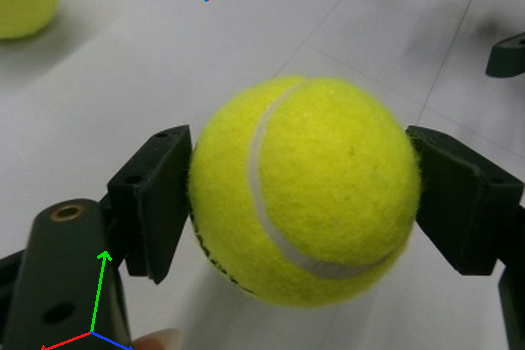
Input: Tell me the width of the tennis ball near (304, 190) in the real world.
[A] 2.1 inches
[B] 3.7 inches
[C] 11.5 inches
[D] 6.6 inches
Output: A
